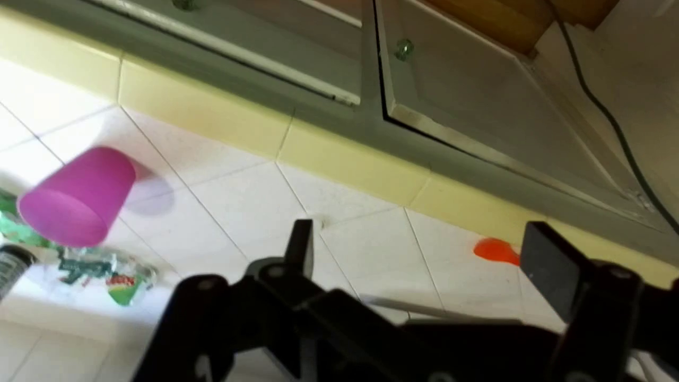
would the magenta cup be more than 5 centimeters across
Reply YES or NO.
YES
